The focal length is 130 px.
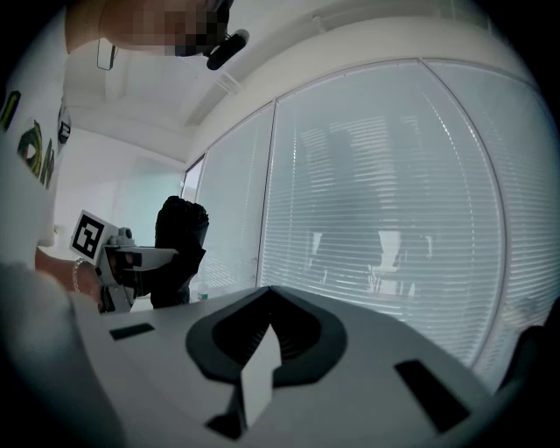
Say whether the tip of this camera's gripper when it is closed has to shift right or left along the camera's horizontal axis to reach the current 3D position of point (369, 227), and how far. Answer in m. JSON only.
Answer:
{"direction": "right", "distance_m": 0.343}

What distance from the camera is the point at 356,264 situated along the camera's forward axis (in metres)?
0.447

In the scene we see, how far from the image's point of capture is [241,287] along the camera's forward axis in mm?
774

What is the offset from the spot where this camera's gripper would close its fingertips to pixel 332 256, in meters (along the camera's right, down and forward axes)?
(0.221, 0.085, 0.397)

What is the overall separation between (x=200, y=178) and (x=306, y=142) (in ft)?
4.493

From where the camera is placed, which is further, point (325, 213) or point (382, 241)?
point (325, 213)

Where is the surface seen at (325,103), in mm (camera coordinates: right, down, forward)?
(276, -714, 610)

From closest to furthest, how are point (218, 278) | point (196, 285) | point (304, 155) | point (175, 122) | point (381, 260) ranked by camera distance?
point (381, 260), point (304, 155), point (218, 278), point (196, 285), point (175, 122)

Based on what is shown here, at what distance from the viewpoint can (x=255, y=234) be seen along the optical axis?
30.20 inches

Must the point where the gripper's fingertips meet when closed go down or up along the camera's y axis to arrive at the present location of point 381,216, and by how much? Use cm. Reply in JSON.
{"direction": "up", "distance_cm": 7.6}

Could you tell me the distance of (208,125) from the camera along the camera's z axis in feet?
5.712

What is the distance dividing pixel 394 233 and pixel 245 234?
760 millimetres

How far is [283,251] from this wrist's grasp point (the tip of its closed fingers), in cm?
53.8

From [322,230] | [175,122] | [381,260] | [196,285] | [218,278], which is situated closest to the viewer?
[381,260]

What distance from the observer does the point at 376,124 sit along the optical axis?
0.444m

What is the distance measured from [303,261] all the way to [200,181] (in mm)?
1508

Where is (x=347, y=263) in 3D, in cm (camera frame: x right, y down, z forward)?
(26.2, 15.9, 46.6)

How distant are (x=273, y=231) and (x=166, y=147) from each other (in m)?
2.783

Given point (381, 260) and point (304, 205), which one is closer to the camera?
point (381, 260)

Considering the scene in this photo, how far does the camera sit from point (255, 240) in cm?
75.7

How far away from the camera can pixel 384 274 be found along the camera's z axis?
0.383 m

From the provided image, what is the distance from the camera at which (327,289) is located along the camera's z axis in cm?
49.3

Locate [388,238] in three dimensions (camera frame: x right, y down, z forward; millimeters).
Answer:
(388, 57, 396)

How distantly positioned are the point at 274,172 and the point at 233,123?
1039 millimetres

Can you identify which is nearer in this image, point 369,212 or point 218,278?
point 369,212

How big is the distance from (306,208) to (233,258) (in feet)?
1.954

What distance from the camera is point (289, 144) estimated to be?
721 mm
